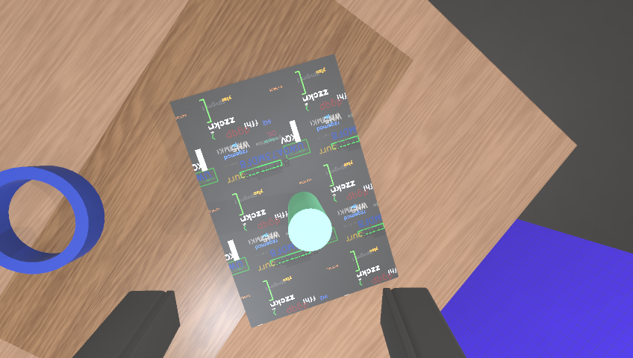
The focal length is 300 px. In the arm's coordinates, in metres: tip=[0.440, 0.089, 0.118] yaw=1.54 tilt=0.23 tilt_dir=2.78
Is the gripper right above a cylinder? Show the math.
Cylinder: pixel (307, 222)
Where the gripper would land: (285, 201)
Error right in the picture ≈ 0.016 m
Error up in the picture ≈ -0.001 m
Picture right, in the arm's axes = (cos(yaw), sin(yaw)) = (cos(1.54), sin(1.54)) = (0.031, 1.000)
Picture up, in the arm's axes = (-sin(yaw), cos(yaw)) = (-1.000, 0.031)
Move = error right * picture right + error up * picture up = 0.016 * (0.031, 1.000) + (-0.001) * (-1.000, 0.031) = (0.001, 0.016) m
New position = tip + move = (0.440, 0.089) + (0.001, 0.016) = (0.441, 0.105) m
Distance to move = sqrt(0.001^2 + 0.016^2) = 0.016 m
Lined up (within 0.02 m)? 0.016 < 0.02, so yes
